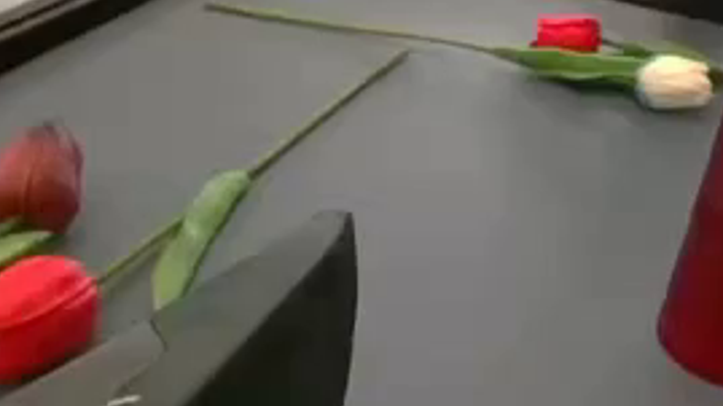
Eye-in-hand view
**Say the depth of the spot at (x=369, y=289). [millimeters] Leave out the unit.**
360

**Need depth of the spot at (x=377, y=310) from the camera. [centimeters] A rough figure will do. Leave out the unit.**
35

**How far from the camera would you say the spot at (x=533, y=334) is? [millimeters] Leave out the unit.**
343

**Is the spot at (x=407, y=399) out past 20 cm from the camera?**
Yes.

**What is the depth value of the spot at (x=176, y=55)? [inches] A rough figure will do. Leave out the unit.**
21

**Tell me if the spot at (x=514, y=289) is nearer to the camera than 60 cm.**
Yes.

